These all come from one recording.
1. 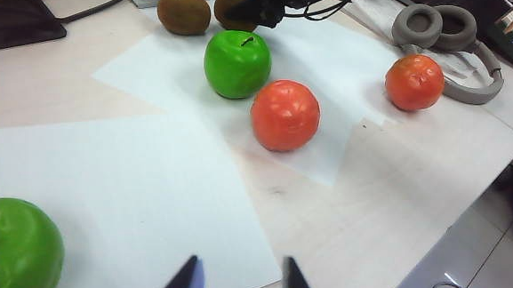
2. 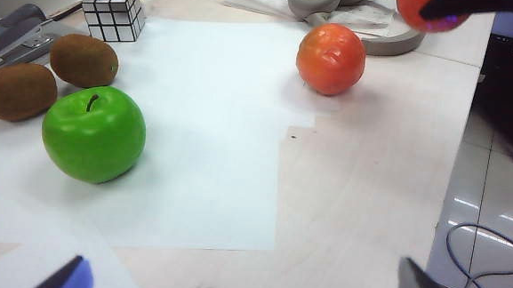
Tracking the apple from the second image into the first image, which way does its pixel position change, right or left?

right

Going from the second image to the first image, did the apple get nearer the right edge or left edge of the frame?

right edge

